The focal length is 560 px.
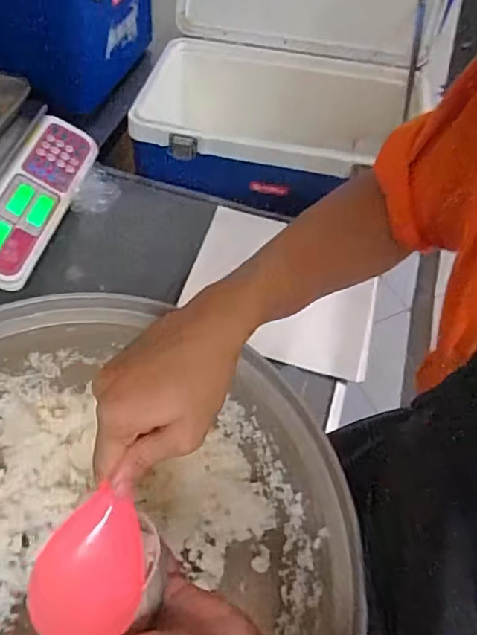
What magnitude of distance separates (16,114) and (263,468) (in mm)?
660

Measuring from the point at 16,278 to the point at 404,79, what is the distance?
82.8cm

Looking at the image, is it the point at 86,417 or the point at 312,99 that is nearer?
the point at 86,417

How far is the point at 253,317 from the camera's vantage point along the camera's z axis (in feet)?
1.247

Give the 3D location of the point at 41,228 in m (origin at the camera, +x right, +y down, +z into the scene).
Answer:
(-0.301, -0.136, 0.821)

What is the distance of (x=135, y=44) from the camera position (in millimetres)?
1048

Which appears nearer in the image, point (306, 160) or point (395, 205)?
point (395, 205)

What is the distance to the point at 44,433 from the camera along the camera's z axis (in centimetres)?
63.4

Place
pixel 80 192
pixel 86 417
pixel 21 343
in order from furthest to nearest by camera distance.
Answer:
pixel 80 192, pixel 86 417, pixel 21 343

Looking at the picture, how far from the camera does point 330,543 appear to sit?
478 mm

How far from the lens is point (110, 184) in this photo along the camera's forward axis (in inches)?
36.35

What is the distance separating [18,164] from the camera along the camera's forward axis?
2.710 ft

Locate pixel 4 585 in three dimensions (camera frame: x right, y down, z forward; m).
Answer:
(-0.242, 0.275, 0.582)

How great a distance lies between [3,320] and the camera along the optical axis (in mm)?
557

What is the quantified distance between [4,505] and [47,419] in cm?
9.8

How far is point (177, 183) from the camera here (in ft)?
3.119

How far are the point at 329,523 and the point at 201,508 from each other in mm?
185

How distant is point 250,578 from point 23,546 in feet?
0.804

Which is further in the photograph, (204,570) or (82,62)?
(82,62)

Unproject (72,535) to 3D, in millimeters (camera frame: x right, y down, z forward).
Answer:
(-110, 142, 371)

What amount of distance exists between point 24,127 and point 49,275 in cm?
25.2

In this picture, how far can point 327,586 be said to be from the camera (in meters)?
0.476

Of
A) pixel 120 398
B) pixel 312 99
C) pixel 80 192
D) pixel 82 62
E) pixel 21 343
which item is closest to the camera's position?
pixel 120 398
